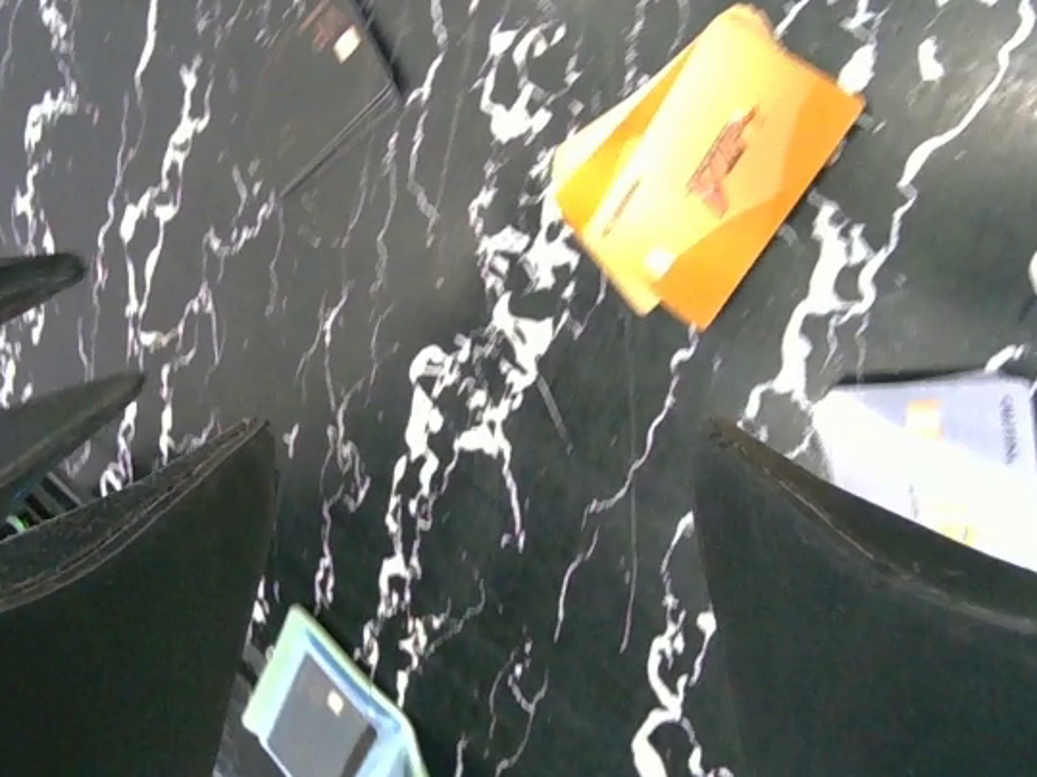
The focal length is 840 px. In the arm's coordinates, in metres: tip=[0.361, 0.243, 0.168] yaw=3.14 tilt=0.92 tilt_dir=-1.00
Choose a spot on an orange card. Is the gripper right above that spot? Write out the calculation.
Orange card: at (705, 162)
Spot straight below the gripper: (755, 324)
Error right in the picture ≈ -0.014 m
Error up in the picture ≈ 0.053 m
Picture right, in the arm's axes = (cos(yaw), sin(yaw)) = (cos(3.14), sin(3.14)) = (-1.000, 0.002)
Picture up, in the arm's axes = (-sin(yaw), cos(yaw)) = (-0.002, -1.000)
Move = error right × picture right + error up × picture up = -0.014 × (-1.000, 0.002) + 0.053 × (-0.002, -1.000) = (0.014, -0.053) m
Target = tip + move = (0.361, 0.243) + (0.014, -0.053) = (0.375, 0.190) m
Length of the move = √(0.014² + (-0.053)²) = 0.055 m
Lined up (within 0.02 m)? 0.055 ≥ 0.02, so no
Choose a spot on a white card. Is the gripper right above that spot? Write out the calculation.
White card: at (955, 468)
Spot straight below the gripper: (755, 324)
Error right in the picture ≈ 0.062 m
Error up in the picture ≈ -0.036 m
Picture right, in the arm's axes = (cos(yaw), sin(yaw)) = (cos(3.14), sin(3.14)) = (-1.000, 0.002)
Picture up, in the arm's axes = (-sin(yaw), cos(yaw)) = (-0.002, -1.000)
Move = error right × picture right + error up × picture up = 0.062 × (-1.000, 0.002) + (-0.036) × (-0.002, -1.000) = (-0.062, 0.036) m
Target = tip + move = (0.361, 0.243) + (-0.062, 0.036) = (0.299, 0.279) m
Length of the move = √((-0.062)² + 0.036²) = 0.072 m
Lined up (within 0.02 m)? 0.072 ≥ 0.02, so no
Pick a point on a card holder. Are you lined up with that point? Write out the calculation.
Card holder: at (322, 720)
Spot straight below the gripper: (755, 324)
Error right in the picture ≈ -0.207 m
Error up in the picture ≈ -0.216 m
Picture right, in the arm's axes = (cos(yaw), sin(yaw)) = (cos(3.14), sin(3.14)) = (-1.000, 0.002)
Picture up, in the arm's axes = (-sin(yaw), cos(yaw)) = (-0.002, -1.000)
Move = error right × picture right + error up × picture up = -0.207 × (-1.000, 0.002) + (-0.216) × (-0.002, -1.000) = (0.207, 0.216) m
Target = tip + move = (0.361, 0.243) + (0.207, 0.216) = (0.568, 0.459) m
Length of the move = √(0.207² + 0.216²) = 0.299 m
Lined up (within 0.02 m)? 0.299 ≥ 0.02, so no
